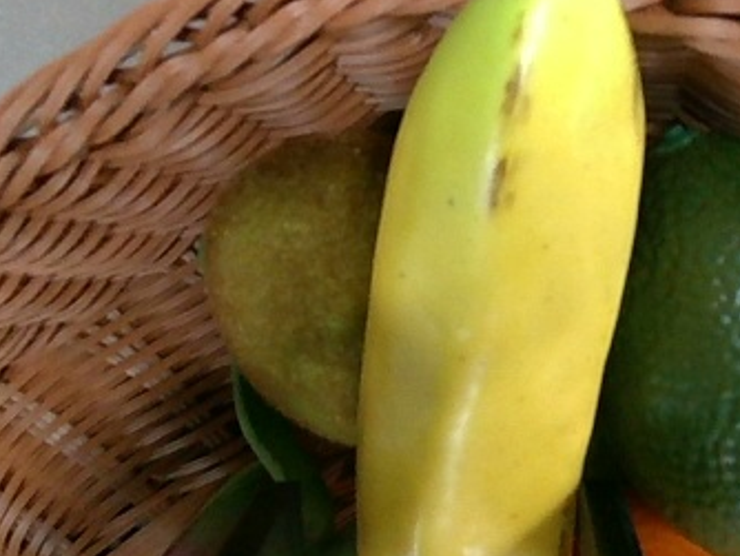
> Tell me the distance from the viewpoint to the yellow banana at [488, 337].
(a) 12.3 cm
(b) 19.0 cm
a
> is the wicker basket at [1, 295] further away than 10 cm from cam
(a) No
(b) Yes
b
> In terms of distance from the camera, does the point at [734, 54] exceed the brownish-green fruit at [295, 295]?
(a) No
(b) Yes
a
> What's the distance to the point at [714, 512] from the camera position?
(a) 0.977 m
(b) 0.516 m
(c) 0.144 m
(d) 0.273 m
c
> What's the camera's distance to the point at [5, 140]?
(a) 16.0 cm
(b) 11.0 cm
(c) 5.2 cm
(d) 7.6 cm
a
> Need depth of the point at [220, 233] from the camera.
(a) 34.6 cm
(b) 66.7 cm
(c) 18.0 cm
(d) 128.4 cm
c
